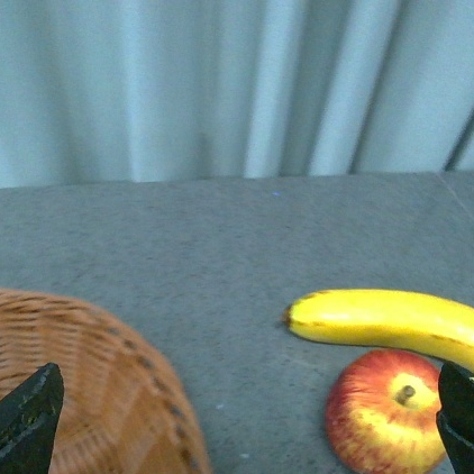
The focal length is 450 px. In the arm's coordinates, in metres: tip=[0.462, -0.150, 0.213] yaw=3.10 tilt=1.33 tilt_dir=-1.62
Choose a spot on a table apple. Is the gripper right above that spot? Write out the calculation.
Table apple: pixel (390, 412)
Spot straight below the gripper: below the image
Error right in the image ≈ 0.098 m
Error up in the image ≈ 0.062 m
Image right, in the arm's axes = (cos(yaw), sin(yaw)) = (cos(3.10), sin(3.10)) = (-0.999, 0.042)
Image up, in the arm's axes = (-sin(yaw), cos(yaw)) = (-0.042, -0.999)
Move = error right * image right + error up * image up = 0.098 * (-0.999, 0.042) + 0.062 * (-0.042, -0.999) = (-0.101, -0.058) m
Target = tip + move = (0.462, -0.150) + (-0.101, -0.058) = (0.361, -0.208) m
Length of the move = sqrt((-0.101)^2 + (-0.058)^2) = 0.116 m
Lined up (within 0.02 m)? 0.116 >= 0.02, so no
